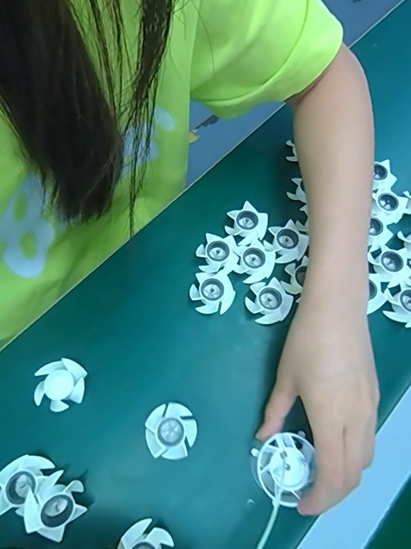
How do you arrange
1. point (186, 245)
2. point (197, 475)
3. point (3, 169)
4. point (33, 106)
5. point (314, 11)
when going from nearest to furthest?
point (33, 106)
point (3, 169)
point (314, 11)
point (197, 475)
point (186, 245)

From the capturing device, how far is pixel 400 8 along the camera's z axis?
27.94 inches

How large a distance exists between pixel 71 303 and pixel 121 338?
6.1 centimetres

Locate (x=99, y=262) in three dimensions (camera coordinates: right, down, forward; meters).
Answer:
(-0.134, -0.015, 0.462)

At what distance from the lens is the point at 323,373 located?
0.845 feet

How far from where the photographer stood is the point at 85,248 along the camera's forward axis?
426 millimetres

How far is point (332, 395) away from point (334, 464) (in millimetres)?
44

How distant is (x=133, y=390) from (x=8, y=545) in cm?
14.4

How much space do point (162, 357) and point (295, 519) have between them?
178 mm

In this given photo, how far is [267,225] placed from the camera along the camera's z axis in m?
0.37

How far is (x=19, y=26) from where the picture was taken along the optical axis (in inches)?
7.00

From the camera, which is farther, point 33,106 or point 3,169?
point 3,169

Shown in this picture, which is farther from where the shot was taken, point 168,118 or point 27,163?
point 168,118

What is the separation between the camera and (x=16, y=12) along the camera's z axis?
174mm

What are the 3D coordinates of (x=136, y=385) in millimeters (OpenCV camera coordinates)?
(-66, 105, 349)

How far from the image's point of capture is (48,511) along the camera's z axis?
0.924 feet

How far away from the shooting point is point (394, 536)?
0.59 meters

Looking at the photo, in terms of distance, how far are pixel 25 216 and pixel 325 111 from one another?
275 millimetres

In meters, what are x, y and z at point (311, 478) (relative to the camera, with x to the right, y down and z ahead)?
(0.081, 0.156, 0.283)

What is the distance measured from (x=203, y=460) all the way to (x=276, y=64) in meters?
0.34

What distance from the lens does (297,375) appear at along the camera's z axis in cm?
27.2

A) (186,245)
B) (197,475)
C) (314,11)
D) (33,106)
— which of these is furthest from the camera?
(186,245)

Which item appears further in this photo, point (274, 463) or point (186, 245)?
point (186, 245)
